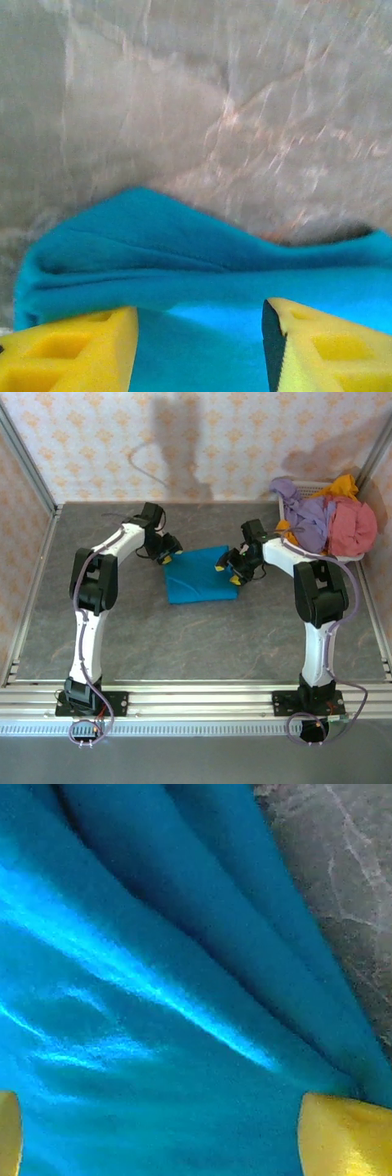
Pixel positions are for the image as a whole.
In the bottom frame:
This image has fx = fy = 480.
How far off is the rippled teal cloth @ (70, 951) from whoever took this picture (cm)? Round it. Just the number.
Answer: 10
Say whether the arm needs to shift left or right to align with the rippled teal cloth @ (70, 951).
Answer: left
